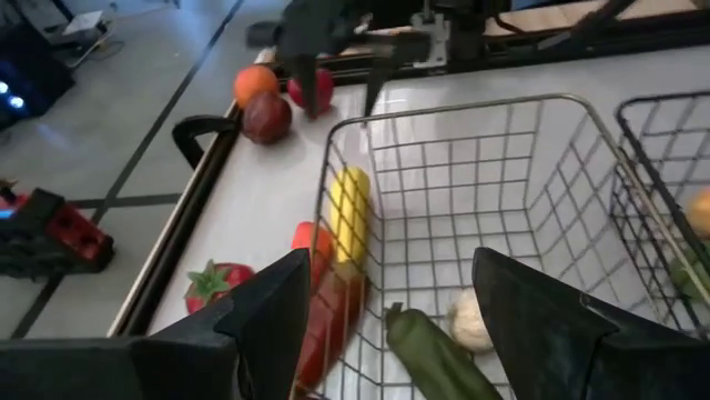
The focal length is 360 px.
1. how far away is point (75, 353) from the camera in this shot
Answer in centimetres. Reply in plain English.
From where the picture was taken, point (75, 353) is about 3.5 cm away.
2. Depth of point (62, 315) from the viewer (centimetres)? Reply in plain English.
Looking through the camera, point (62, 315) is about 144.7 cm away.
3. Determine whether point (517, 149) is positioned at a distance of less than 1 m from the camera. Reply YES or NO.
YES
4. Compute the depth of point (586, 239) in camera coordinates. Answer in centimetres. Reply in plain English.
From the viewpoint of this photo, point (586, 239) is 34.6 cm away.
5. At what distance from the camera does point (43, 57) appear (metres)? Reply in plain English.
The camera sees point (43, 57) at a depth of 2.713 m.
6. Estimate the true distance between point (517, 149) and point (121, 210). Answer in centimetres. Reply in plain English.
Going straight from point (517, 149) to point (121, 210) covers 195.5 cm.
